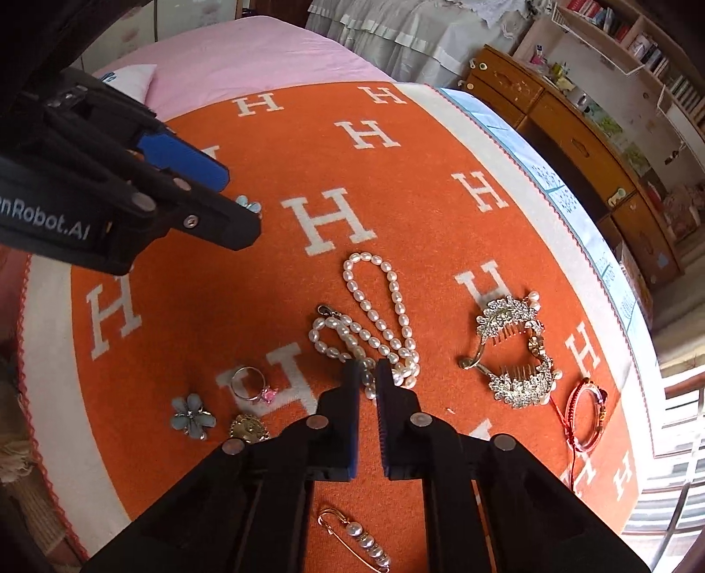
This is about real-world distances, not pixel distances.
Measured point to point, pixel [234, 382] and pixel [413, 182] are 7.1 inches apart.
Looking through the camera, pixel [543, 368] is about 5.7 inches away.
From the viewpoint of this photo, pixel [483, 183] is 8.6 inches away.
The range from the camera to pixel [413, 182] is 7.5 inches.
